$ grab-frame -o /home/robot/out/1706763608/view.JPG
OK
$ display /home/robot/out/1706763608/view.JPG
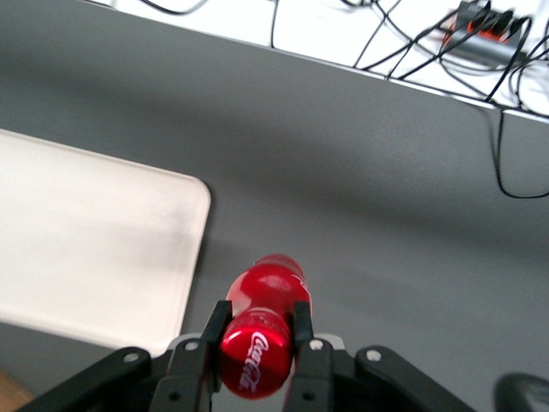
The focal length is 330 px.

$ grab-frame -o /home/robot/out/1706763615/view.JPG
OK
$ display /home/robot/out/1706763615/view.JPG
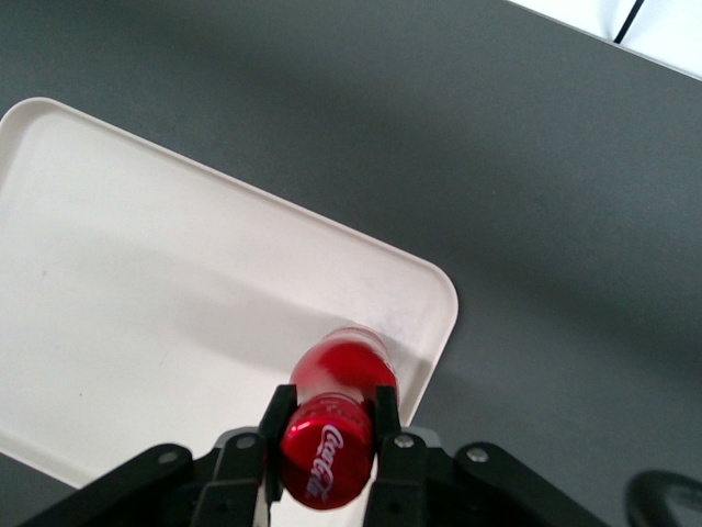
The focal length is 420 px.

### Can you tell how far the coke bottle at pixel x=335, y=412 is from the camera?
120 mm

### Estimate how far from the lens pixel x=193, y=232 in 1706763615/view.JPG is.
328 mm

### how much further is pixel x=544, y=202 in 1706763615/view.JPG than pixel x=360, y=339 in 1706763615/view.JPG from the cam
113 mm

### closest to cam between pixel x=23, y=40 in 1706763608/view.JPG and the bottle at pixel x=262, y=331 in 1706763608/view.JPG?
The bottle at pixel x=262, y=331 in 1706763608/view.JPG

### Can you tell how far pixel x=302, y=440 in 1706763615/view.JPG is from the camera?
117 mm

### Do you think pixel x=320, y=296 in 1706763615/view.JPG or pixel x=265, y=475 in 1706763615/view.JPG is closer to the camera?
Pixel x=265, y=475 in 1706763615/view.JPG

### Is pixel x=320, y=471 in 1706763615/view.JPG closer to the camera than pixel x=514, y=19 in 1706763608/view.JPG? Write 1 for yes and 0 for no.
1

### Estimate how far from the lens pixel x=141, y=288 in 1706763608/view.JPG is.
479 mm

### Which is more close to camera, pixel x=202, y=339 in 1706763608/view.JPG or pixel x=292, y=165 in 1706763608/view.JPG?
Pixel x=202, y=339 in 1706763608/view.JPG

